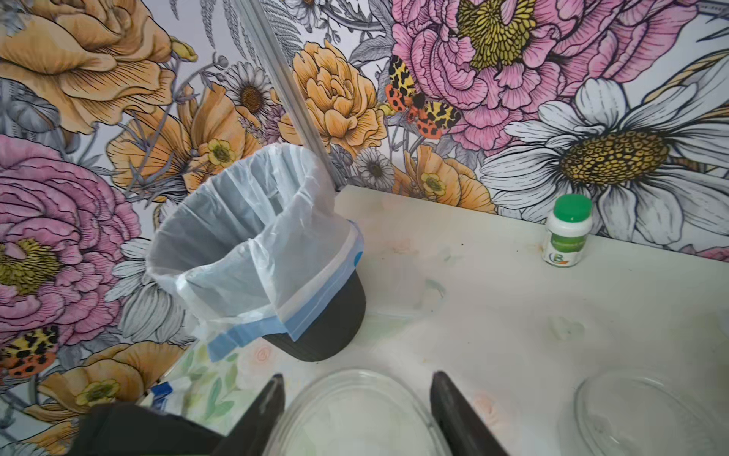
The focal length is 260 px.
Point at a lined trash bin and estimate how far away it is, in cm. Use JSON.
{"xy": [254, 254], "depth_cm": 24.0}
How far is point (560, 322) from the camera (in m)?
0.355
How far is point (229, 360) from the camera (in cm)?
50.9
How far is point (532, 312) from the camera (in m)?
0.375
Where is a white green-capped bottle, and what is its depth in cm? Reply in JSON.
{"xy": [568, 225], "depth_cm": 34.6}
